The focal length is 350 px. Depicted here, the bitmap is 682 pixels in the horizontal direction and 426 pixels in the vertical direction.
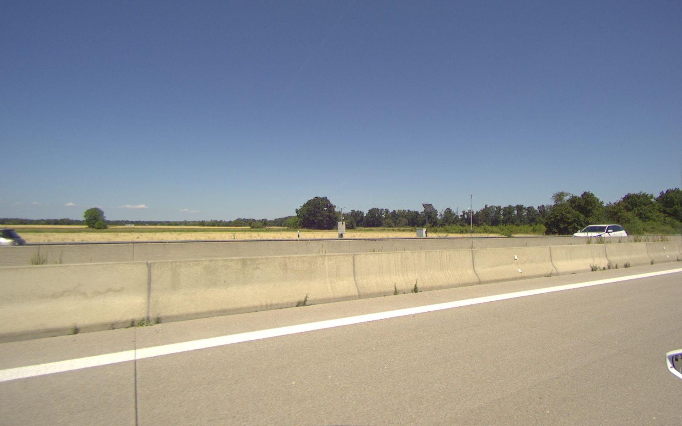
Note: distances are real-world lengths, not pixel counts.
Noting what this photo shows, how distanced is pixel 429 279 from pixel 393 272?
98 centimetres

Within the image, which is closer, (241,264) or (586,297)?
(241,264)

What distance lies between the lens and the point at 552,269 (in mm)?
10220

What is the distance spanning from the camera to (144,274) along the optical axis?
196 inches

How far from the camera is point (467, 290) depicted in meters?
7.51

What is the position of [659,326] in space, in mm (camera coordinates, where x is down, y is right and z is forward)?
(1552, 4586, 5084)

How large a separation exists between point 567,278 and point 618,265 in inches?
180

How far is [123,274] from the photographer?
4861 millimetres

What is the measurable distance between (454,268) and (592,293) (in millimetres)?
2815

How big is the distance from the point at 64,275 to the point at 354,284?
444cm

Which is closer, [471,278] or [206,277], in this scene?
[206,277]

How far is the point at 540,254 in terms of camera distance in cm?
1025

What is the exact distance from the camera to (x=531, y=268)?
385 inches

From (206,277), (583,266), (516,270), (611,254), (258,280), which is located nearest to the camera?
(206,277)

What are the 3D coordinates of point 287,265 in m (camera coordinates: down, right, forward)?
(0.83, -0.98, 6.11)

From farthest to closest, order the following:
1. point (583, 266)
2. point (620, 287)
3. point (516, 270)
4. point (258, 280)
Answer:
1. point (583, 266)
2. point (516, 270)
3. point (620, 287)
4. point (258, 280)

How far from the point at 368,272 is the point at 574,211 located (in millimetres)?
70294

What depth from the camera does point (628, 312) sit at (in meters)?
5.78

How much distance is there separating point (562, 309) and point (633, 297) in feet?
7.57

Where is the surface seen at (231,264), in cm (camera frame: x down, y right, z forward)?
(76, -181, 563)

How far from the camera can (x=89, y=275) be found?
467 cm

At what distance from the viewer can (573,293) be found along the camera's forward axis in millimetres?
7359

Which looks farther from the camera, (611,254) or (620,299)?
(611,254)
